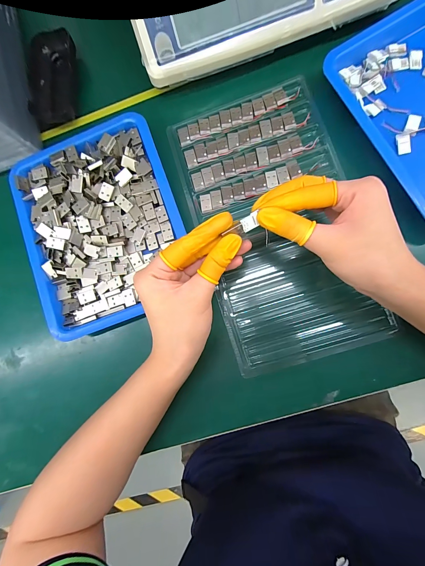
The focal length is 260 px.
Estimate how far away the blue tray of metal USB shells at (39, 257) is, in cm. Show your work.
Edge pixels: (67, 139), (132, 319)
True size ≈ 21.1 cm
Size in the image = √((132 − 67)² + (319 − 139)²) = 191 px
Distance from the camera = focal length × true size ÷ size in the image = 260 × 21.1 ÷ 191 = 28.7 cm
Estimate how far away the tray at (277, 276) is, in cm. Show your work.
Edge pixels: (231, 103), (323, 357)
True size ≈ 29.0 cm
Size in the image = √((323 − 231)² + (357 − 103)²) = 270 px
Distance from the camera = focal length × true size ÷ size in the image = 260 × 29.0 ÷ 270 = 27.9 cm
